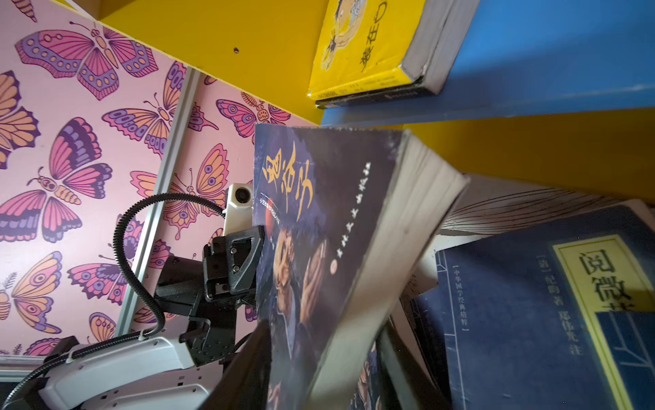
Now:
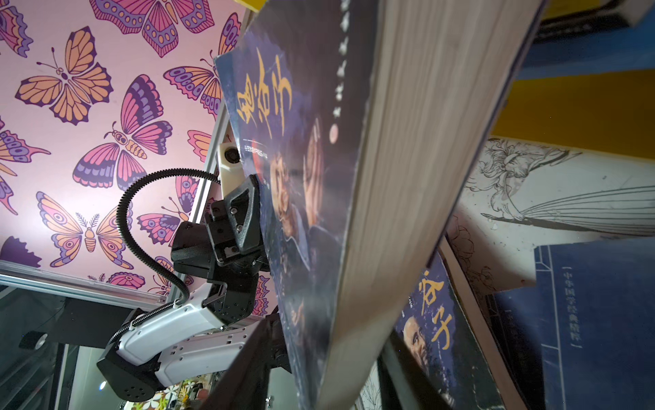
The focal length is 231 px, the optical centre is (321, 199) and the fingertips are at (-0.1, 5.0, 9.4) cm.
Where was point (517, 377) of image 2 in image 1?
[433, 368]
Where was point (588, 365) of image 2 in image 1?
[473, 344]
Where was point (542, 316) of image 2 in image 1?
[443, 310]
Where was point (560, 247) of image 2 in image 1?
[451, 251]
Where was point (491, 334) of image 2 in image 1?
[414, 336]
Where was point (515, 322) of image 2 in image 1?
[430, 319]
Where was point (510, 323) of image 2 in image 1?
[428, 321]
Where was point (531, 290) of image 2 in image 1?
[436, 290]
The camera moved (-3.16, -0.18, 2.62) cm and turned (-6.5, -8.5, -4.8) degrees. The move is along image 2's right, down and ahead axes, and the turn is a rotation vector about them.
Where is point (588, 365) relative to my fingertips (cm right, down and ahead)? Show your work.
Same point in image 1: (473, 344)
Lens distortion: small
Without the rotation = (473, 344) rotated by (6.5, 8.5, 4.8) degrees = (502, 337)
Parallax in x = 502 − 588 = -86 px
Pixels from centre = 502 − 321 = 181 px
Depth = (focal length × move right − pixels from centre × move ahead) / parallax = (231 × (-3.16) − 181 × 2.62) / (-86) = (-729.96 − 474.22) / (-86) = -1204.18 / (-86) = 14.0 cm
Right of the camera ≈ 16.2 cm
Down from the camera ≈ 9.4 cm
From the fingertips = (right, down, depth) − fingertips = (16.2, 9.4, 14.0) − (-0.1, 5.0, 9.4) = (16.3, 4.4, 4.6) cm
If I closed now, would that point be between the fingertips? no
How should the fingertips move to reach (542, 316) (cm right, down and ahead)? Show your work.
Same point in image 1: (443, 310)
Lens distortion: small
Without the rotation = (443, 310) rotated by (6.5, 8.5, 4.8) degrees = (473, 299)
Parallax in x = 473 − 542 = -69 px
Pixels from centre = 473 − 321 = 152 px
Depth = (focal length × move right − pixels from centre × move ahead) / parallax = (231 × (-3.16) − 152 × 2.62) / (-69) = (-729.96 − 398.24) / (-69) = -1128.2 / (-69) = 16.4 cm
Right of the camera ≈ 15.7 cm
Down from the camera ≈ 7.8 cm
From the fingertips = (right, down, depth) − fingertips = (15.7, 7.8, 16.4) − (-0.1, 5.0, 9.4) = (15.8, 2.8, 7.0) cm
If I closed now, would that point be between the fingertips? no
